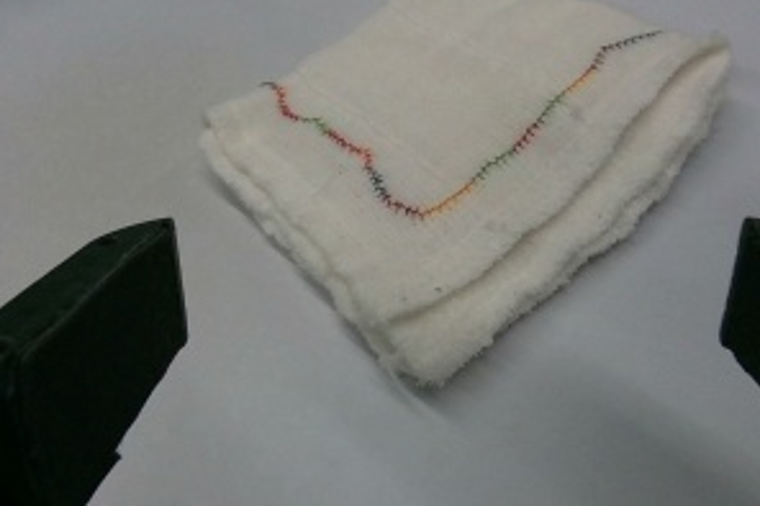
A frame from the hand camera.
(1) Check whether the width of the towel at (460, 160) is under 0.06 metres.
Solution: no
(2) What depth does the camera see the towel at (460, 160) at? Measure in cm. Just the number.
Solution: 17.8
